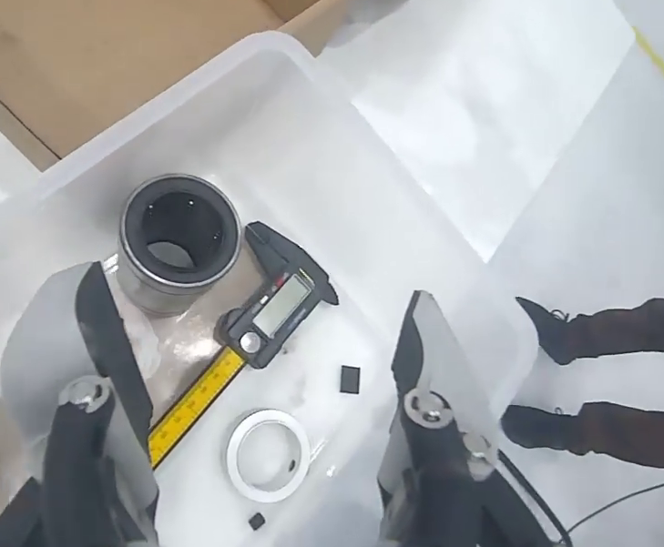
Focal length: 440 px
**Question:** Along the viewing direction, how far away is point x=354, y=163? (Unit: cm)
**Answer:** 21.7

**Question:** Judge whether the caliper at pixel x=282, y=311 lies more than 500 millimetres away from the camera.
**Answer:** no

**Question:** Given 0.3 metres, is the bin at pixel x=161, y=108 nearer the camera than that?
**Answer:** yes

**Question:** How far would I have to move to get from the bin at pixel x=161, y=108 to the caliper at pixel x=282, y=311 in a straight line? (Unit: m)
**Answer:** 0.129

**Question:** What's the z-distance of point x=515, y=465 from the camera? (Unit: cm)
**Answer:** 122.7

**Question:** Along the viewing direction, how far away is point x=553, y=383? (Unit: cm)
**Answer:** 135.6

